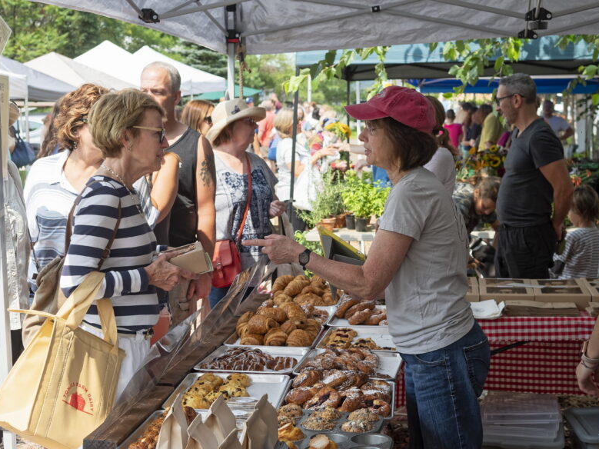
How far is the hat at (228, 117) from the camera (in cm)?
530.0
